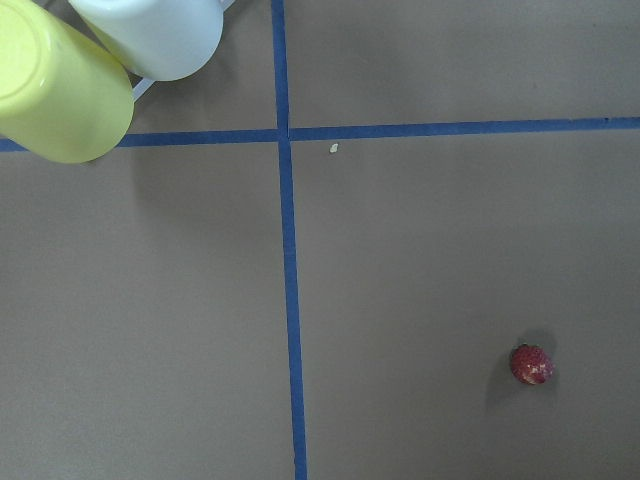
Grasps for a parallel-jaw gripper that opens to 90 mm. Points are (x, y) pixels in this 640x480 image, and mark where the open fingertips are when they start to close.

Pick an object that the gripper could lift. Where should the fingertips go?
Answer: [[508, 389], [538, 332]]

